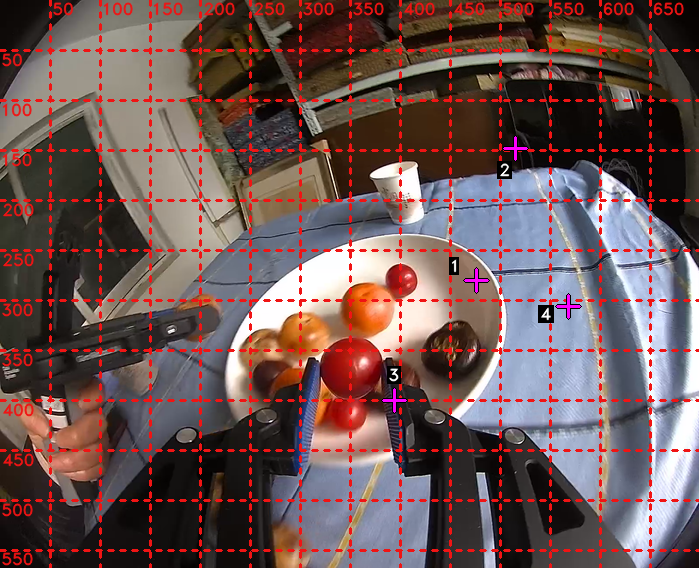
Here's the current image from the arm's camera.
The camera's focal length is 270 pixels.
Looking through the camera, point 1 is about 21cm away.
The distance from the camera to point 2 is 83cm.
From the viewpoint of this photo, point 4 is 18cm away.
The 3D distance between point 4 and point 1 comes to 9cm.
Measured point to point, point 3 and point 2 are 118cm apart.
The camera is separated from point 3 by 9cm.
